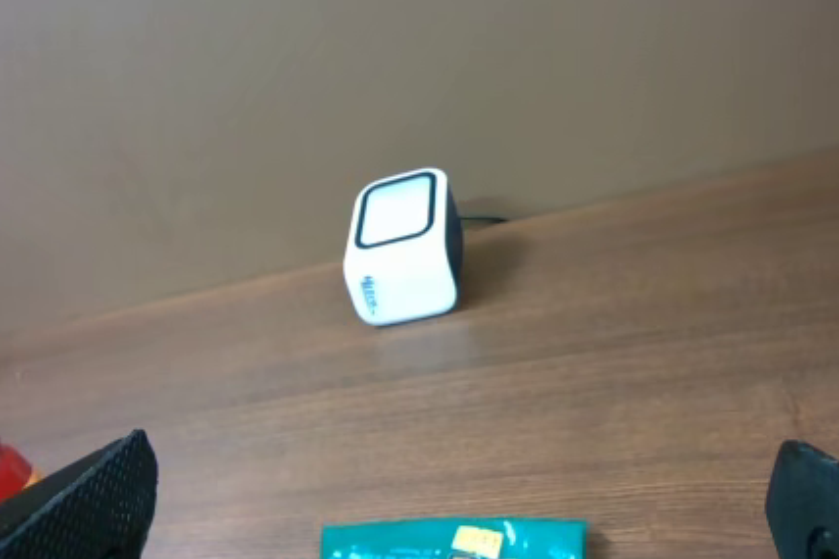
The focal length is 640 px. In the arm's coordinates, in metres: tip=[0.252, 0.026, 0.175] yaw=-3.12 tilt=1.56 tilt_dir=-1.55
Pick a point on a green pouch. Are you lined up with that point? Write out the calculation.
Green pouch: pixel (426, 554)
Spot straight below the gripper: below the image
Error right in the image ≈ -0.068 m
Error up in the image ≈ 0.129 m
Image right, in the arm's axes = (cos(yaw), sin(yaw)) = (cos(-3.12), sin(-3.12)) = (-1.000, -0.022)
Image up, in the arm's axes = (-sin(yaw), cos(yaw)) = (0.022, -1.000)
Move = error right × image right + error up × image up = -0.068 × (-1.000, -0.022) + 0.129 × (0.022, -1.000) = (0.071, -0.128) m
Target = tip + move = (0.252, 0.026) + (0.071, -0.128) = (0.323, -0.102) m
Distance to move = √(0.071² + (-0.128)²) = 0.146 m
Lined up (within 0.02 m)? 0.146 ≥ 0.02, so no
